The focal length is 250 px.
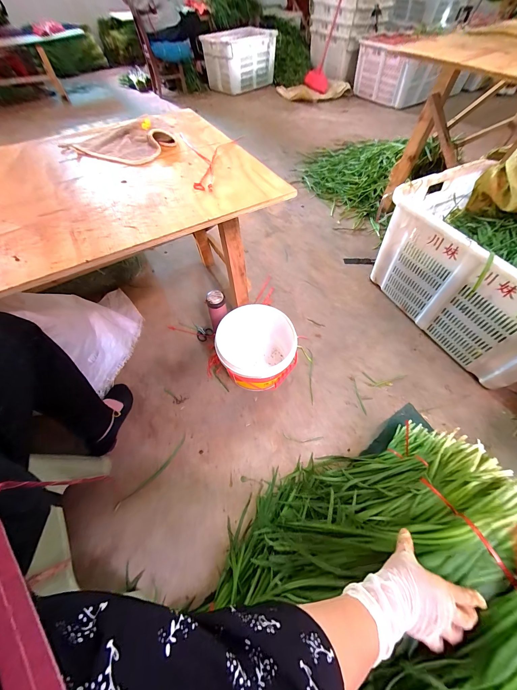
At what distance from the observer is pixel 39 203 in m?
0.50

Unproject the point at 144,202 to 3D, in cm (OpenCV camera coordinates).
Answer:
(-23.0, -28.6, 50.2)

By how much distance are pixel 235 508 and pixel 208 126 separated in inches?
40.88

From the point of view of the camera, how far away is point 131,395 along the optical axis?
828 millimetres

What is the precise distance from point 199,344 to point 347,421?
571mm

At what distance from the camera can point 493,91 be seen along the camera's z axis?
1.26m

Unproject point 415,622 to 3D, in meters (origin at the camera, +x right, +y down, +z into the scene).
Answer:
(0.189, 0.333, 0.301)

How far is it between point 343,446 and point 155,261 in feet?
3.55

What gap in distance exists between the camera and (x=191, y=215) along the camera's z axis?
1.537 feet

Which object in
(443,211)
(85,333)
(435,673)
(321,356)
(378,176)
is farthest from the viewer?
(378,176)

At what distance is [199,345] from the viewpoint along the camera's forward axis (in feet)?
3.04

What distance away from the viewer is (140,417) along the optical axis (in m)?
0.78

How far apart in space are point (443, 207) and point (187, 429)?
50.62 inches

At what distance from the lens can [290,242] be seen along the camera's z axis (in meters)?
1.25

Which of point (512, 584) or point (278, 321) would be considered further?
point (278, 321)

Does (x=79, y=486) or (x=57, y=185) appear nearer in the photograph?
(x=57, y=185)

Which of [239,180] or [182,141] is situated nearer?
[239,180]

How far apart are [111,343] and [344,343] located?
2.706 feet

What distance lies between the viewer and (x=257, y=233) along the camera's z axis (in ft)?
4.12

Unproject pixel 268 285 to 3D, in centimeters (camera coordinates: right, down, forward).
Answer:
(4.2, -26.1, 109.2)

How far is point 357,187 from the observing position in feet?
4.87

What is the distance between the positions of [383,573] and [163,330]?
35.95 inches

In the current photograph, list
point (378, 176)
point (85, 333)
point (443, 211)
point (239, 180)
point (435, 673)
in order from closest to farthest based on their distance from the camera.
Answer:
point (435, 673) < point (239, 180) < point (85, 333) < point (443, 211) < point (378, 176)
